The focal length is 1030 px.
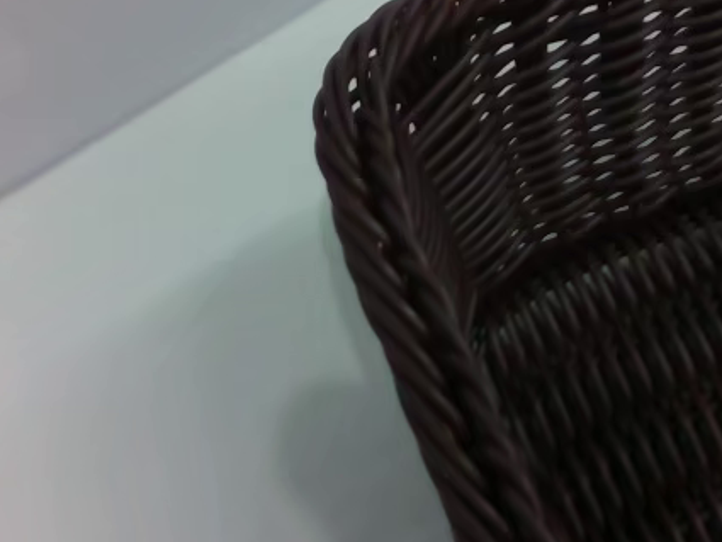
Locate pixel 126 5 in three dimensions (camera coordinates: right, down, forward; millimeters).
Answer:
(-89, -100, 388)

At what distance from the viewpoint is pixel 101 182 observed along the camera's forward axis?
16.98 inches

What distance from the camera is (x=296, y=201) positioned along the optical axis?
412 millimetres

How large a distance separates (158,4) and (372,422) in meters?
0.179

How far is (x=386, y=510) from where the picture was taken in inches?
14.02

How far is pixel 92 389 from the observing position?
0.392 meters

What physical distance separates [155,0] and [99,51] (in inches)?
1.17

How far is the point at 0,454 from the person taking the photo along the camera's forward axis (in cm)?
38.5

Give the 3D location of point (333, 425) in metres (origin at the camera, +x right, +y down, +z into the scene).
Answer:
(-0.010, 0.055, 0.371)

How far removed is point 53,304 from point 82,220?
1.51 inches

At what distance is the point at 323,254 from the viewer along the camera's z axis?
402mm

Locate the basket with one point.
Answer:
(445, 267)

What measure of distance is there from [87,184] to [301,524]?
17.3 cm

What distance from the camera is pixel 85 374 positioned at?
395 mm

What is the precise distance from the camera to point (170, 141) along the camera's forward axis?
433 millimetres
